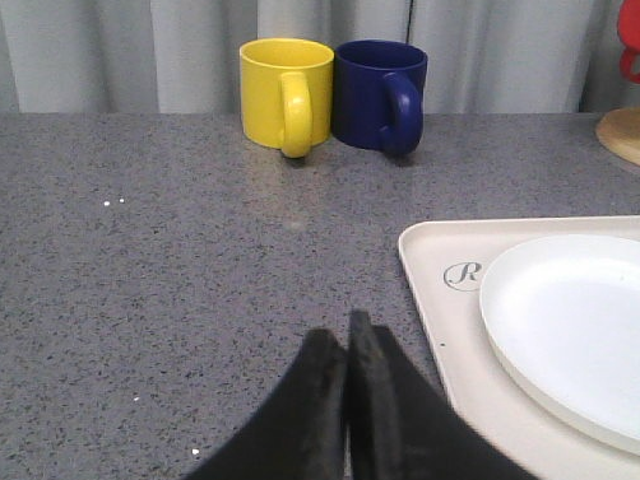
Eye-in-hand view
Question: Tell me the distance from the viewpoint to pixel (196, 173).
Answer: 21.6 in from the camera.

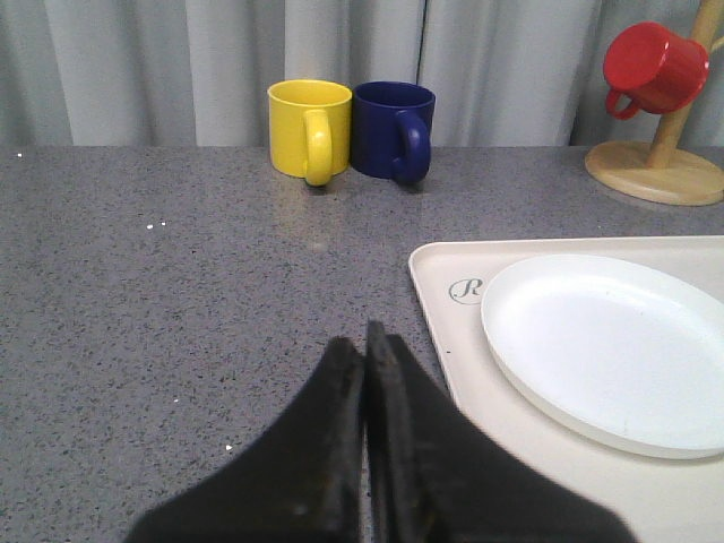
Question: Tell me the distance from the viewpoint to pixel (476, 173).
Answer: 24.4 in from the camera.

